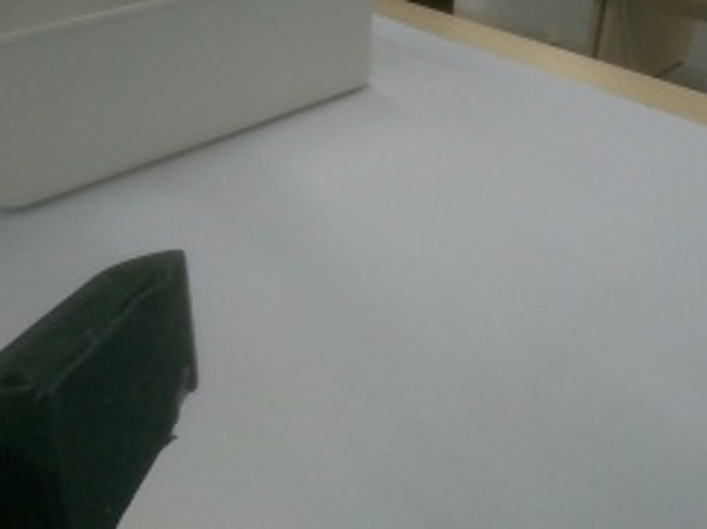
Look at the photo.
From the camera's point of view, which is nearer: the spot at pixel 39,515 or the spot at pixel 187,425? the spot at pixel 39,515
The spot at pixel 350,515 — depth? 0.209 m
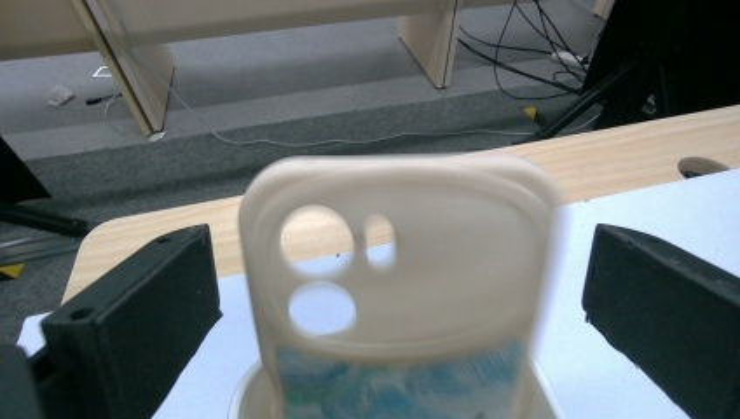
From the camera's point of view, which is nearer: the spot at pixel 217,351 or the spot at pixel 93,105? the spot at pixel 217,351
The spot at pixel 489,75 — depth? 1.728 m
